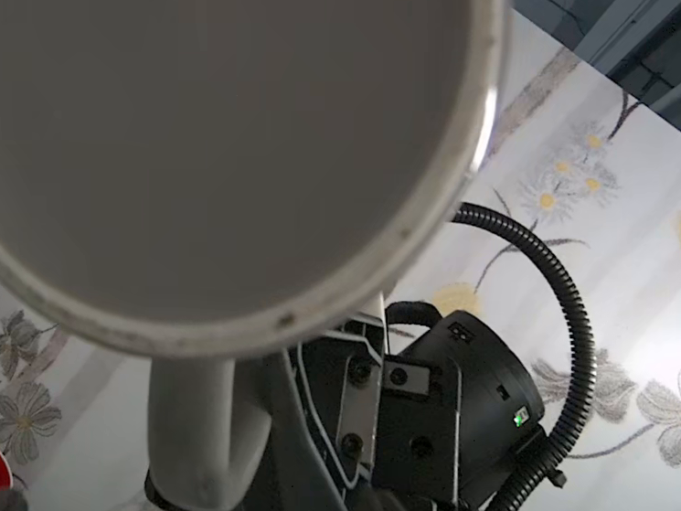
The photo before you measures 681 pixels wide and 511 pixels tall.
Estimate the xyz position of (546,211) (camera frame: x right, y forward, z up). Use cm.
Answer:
(26.4, 91.1, 6.3)

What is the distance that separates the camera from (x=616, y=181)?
0.915 metres

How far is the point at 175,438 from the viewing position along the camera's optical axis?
10.2 centimetres

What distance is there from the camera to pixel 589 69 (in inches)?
36.61

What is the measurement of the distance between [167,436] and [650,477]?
891 mm

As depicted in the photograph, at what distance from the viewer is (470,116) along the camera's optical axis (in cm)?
6.7

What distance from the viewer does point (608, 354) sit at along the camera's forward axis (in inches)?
35.20

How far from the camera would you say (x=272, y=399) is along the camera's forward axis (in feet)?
0.497

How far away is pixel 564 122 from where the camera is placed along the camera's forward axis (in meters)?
0.922

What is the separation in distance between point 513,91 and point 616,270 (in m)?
0.254

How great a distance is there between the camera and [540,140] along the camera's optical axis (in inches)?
36.19

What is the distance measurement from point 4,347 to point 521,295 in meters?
0.739

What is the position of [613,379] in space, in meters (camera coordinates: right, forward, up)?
(0.323, 0.891, -0.134)

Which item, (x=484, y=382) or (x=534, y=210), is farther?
(x=534, y=210)

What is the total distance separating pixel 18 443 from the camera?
2.814ft

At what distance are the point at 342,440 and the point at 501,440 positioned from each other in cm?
11.3

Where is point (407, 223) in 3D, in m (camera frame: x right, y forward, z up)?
(0.007, 0.069, 0.004)

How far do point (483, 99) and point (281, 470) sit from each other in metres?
0.119

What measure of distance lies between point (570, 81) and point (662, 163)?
0.148 meters
